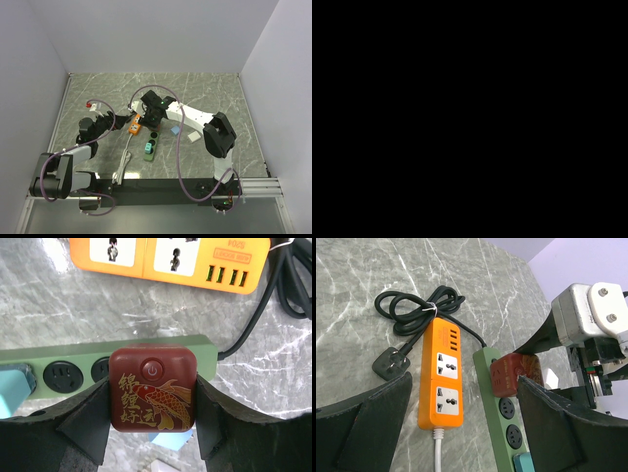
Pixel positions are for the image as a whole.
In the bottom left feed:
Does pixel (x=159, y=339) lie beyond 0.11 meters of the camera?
yes
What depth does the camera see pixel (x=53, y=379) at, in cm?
Around 18.3 centimeters.
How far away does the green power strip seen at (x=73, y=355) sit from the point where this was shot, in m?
It's roughly 0.180 meters from the lens.
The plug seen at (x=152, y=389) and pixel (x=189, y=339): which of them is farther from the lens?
Pixel (x=189, y=339).
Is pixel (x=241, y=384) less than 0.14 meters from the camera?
no
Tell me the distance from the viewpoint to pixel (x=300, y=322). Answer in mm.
About 229 millimeters from the camera.
